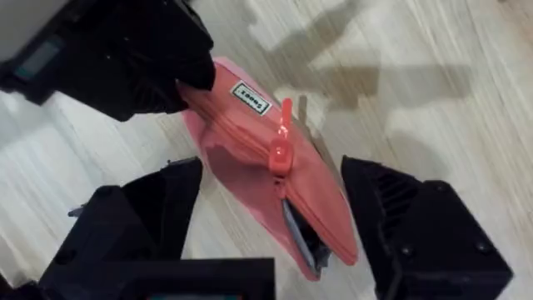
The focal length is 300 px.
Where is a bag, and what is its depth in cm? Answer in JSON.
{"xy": [261, 158], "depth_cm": 23.8}
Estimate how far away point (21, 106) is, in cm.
35.2
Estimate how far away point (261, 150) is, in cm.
23.3
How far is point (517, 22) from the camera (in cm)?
26.8
